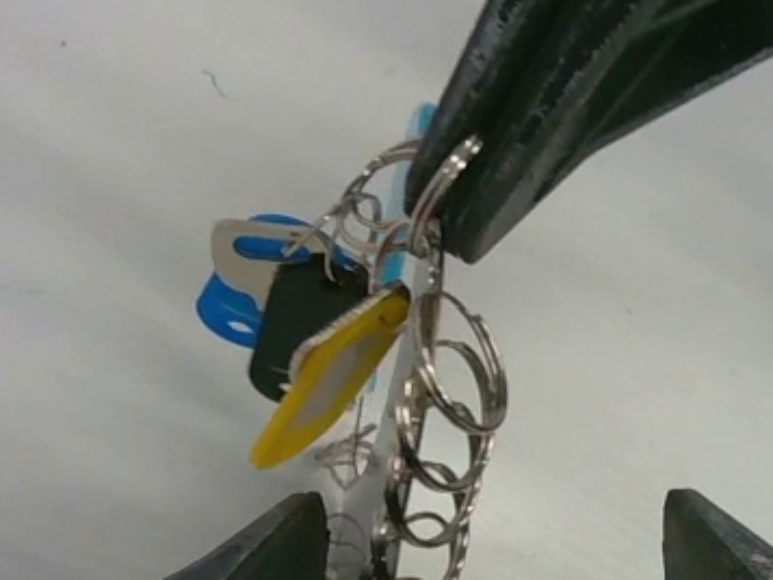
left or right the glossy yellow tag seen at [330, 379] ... Left
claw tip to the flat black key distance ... 5 centimetres
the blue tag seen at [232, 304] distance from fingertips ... 7 centimetres
